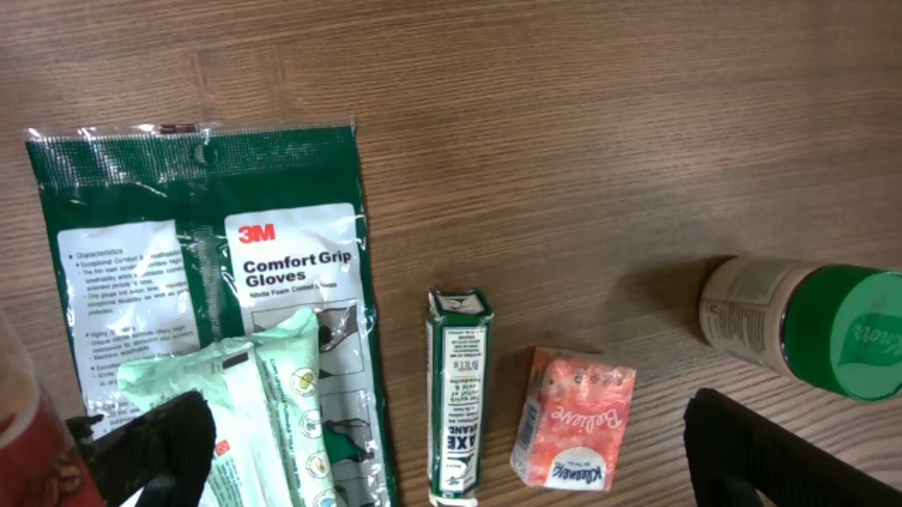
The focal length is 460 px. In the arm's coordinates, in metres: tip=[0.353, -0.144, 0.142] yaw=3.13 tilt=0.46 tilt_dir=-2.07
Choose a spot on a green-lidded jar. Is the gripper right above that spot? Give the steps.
Green-lidded jar: pixel (804, 317)
Going straight down, the gripper lands at: (384, 301)
Gap right in the picture ~ 0.201 m
Gap up in the picture ~ -0.003 m
Picture right, in the arm's axes = (cos(yaw), sin(yaw)) = (cos(3.13), sin(3.13)) = (-1.000, 0.012)
Picture up, in the arm's axes = (-sin(yaw), cos(yaw)) = (-0.012, -1.000)
Move = gap right * picture right + gap up * picture up = 0.201 * (-1.000, 0.012) + (-0.003) * (-0.012, -1.000) = (-0.201, 0.005) m
Target = tip + move = (0.353, -0.144) + (-0.201, 0.005) = (0.152, -0.139) m
Length of the move = sqrt((-0.201)**2 + 0.005**2) = 0.201 m
Lined up (within 0.02 m)? 0.201 >= 0.02, so no
